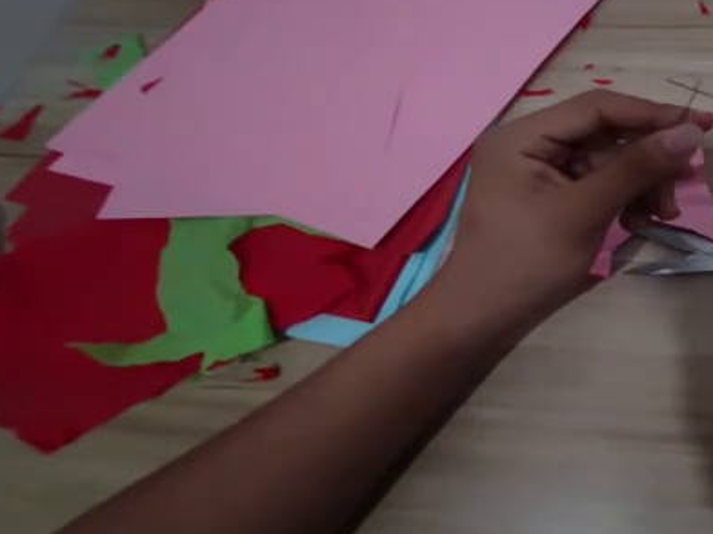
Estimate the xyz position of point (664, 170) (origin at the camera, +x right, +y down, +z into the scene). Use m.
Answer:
(0.095, -0.041, 0.170)

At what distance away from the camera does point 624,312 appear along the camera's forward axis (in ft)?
0.85

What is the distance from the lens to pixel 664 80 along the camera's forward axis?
0.935ft

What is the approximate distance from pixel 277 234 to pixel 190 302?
58 mm

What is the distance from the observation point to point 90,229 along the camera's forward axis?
405 millimetres

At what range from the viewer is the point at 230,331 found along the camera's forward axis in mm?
339

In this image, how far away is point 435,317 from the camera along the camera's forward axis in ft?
0.69

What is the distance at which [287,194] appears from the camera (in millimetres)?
355

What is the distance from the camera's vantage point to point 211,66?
42.0 centimetres

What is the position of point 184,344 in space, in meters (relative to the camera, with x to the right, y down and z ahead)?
(-0.069, 0.045, 0.347)

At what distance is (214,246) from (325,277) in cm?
6.7

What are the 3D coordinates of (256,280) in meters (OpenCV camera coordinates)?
(-0.043, 0.008, 0.350)

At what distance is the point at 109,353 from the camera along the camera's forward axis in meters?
0.36

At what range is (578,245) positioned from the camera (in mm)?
184
